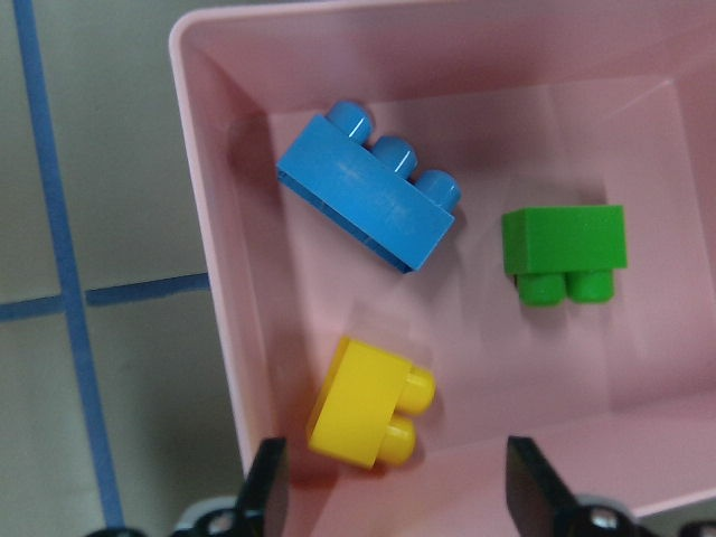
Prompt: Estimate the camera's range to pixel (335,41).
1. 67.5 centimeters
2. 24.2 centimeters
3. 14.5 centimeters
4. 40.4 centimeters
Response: 2

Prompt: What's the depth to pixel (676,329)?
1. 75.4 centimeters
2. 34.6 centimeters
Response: 2

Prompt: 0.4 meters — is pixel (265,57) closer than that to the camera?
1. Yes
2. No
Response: 1

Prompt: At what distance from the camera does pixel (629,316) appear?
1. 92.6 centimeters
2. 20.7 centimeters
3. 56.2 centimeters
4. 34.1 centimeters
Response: 4

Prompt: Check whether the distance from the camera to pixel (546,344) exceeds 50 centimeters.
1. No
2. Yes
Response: 1

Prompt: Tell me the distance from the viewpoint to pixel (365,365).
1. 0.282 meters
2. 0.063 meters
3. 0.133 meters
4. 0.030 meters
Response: 1

